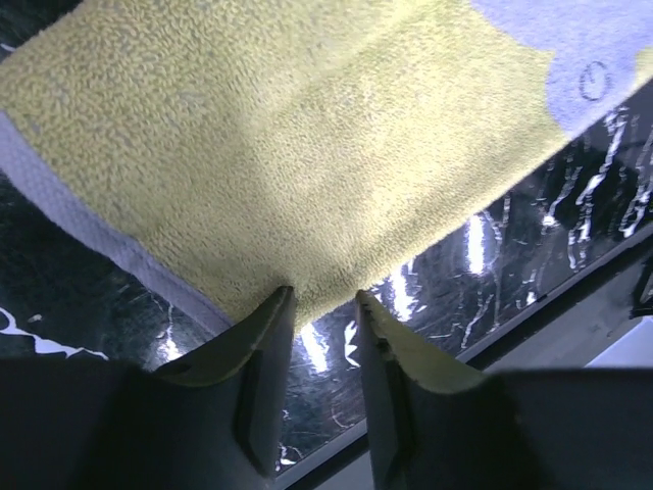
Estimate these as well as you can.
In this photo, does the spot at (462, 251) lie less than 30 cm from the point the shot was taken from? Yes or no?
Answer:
yes
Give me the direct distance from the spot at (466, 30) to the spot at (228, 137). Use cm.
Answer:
8.8 cm
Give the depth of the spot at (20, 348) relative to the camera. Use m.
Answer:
0.122 m
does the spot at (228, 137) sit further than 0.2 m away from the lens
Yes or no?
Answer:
no
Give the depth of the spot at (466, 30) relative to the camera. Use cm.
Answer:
13.2 cm
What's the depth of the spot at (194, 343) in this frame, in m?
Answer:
0.154 m
